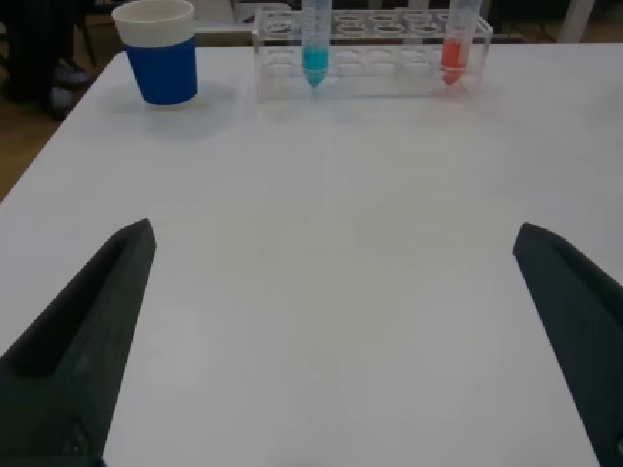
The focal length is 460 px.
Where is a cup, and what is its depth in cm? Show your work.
Location: (156, 37)
Endpoints: (127, 54), (194, 51)
Apparent size = √((194 − 127)² + (54 − 51)²) = 67 px
Physical size ≈ 6.3 cm
Distance = focal length × physical size / apparent size = 460 × 6.3 / 67 = 43.3 cm
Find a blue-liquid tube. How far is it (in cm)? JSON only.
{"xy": [311, 33], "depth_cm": 45.2}
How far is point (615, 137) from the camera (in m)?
0.438
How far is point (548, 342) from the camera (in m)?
0.267
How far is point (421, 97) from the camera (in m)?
0.500
